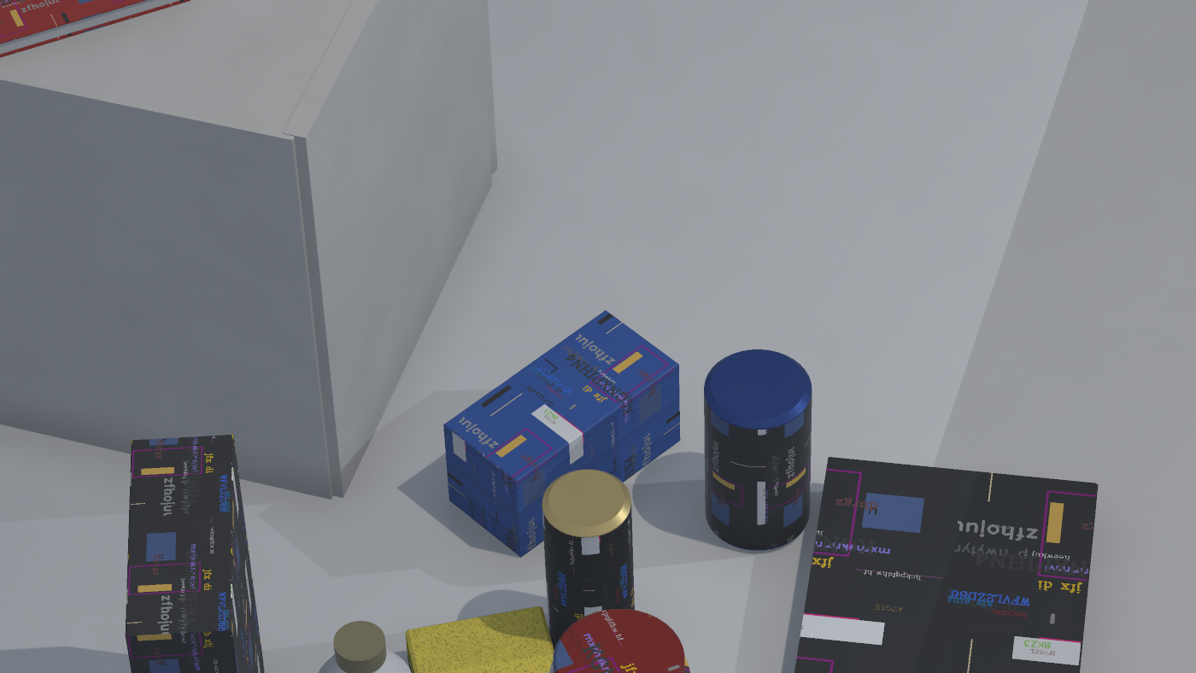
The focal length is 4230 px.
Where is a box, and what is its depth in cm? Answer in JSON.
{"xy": [561, 427], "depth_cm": 262.8}
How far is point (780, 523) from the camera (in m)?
2.631
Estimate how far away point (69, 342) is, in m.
2.658
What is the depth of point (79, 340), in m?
2.653
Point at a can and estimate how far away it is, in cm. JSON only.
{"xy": [587, 547], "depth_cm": 249.9}
